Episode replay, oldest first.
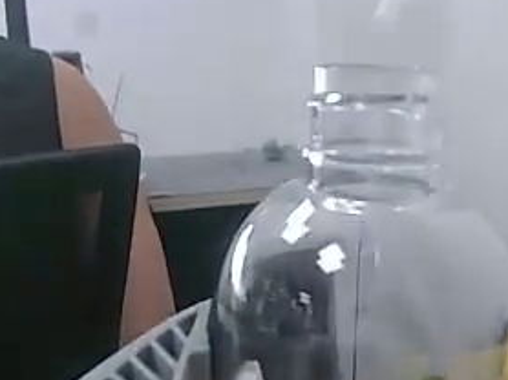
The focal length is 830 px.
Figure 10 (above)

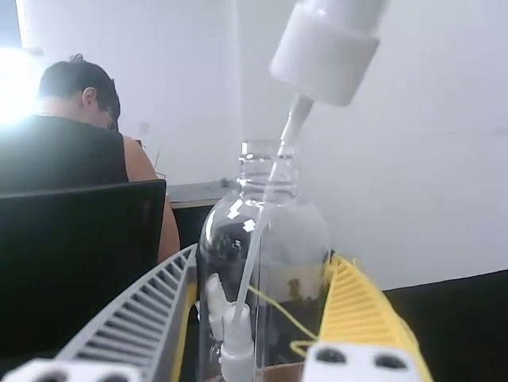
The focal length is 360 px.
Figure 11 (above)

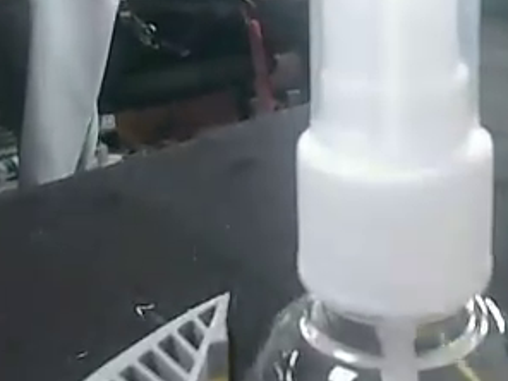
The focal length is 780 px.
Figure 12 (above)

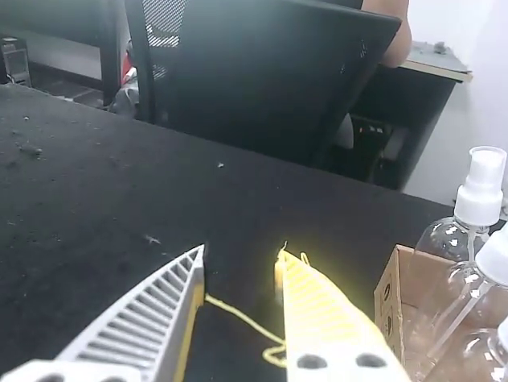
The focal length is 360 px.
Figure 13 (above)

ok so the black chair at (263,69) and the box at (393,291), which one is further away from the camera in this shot the black chair
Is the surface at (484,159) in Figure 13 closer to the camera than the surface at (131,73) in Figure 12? yes
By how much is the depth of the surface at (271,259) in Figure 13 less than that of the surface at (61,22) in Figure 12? 1.27 m
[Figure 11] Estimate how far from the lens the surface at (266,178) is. 0.11 m
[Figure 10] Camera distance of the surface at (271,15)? 2.07 m
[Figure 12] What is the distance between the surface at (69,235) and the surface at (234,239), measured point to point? 0.07 m
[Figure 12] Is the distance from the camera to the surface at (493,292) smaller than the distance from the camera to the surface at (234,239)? yes
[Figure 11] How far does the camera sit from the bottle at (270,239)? 0.11 m
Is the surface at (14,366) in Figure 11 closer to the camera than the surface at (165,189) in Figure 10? yes
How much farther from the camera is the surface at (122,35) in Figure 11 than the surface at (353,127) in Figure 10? 1.91 m
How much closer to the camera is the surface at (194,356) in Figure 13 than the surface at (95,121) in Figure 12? 1.48 m
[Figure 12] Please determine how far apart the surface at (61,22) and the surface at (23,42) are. 0.09 m
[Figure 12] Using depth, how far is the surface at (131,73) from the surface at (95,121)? 0.18 m
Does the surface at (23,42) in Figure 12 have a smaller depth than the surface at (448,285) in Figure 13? no
